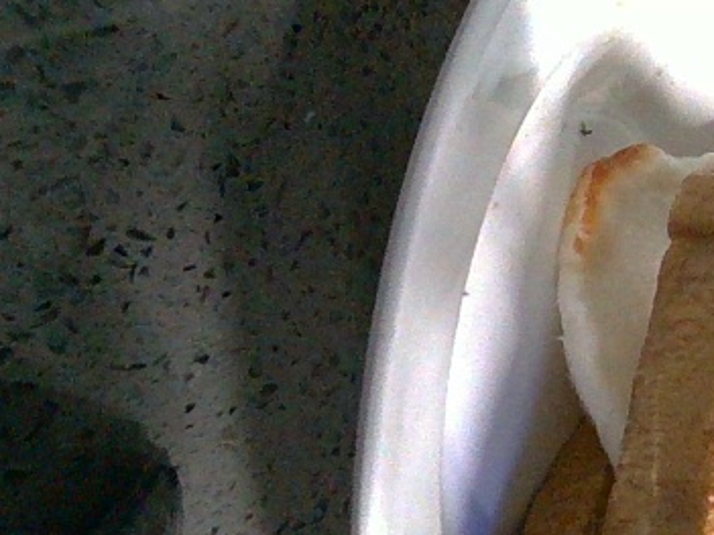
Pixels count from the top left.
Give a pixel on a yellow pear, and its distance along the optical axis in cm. Not in frame.
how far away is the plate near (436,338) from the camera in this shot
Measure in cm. 9.2 cm.
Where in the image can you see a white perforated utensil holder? Not in frame.
